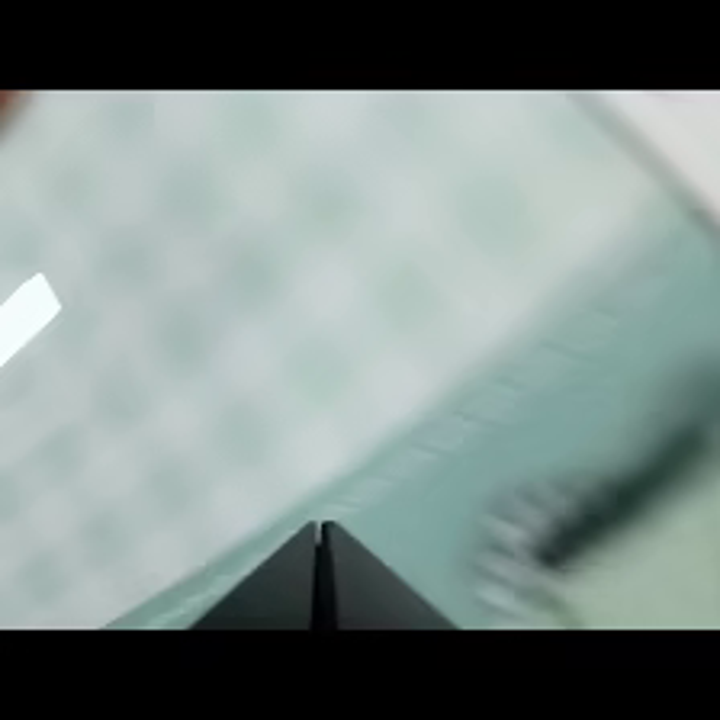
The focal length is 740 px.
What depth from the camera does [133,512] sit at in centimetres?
57.9

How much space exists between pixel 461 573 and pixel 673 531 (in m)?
0.126

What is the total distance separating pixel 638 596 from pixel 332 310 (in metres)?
0.261

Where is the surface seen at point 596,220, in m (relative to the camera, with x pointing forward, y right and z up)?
(0.441, 0.170, 0.108)

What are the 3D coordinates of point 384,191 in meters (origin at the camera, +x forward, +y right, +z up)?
(0.496, 0.048, 0.141)

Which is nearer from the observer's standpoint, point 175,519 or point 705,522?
point 705,522

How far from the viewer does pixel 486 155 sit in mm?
469

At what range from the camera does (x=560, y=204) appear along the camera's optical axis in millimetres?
450

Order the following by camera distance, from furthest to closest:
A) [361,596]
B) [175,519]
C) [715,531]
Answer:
[175,519], [715,531], [361,596]

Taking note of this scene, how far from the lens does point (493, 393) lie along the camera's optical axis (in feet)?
1.526

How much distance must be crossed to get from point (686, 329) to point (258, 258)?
28.3 centimetres

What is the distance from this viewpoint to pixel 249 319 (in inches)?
21.20

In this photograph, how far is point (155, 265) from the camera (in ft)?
1.874

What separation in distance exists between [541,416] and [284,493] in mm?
185

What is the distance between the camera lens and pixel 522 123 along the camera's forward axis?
460 mm

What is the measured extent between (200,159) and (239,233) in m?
0.068

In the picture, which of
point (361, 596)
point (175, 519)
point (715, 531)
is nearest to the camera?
point (361, 596)

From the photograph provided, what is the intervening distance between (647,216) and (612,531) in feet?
0.607

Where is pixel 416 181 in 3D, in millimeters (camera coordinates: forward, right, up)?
(487, 68, 144)

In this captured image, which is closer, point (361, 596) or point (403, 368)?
point (361, 596)

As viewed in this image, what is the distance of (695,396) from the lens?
1.367 feet

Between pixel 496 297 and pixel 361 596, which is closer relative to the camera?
pixel 361 596

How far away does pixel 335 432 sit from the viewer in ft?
1.672
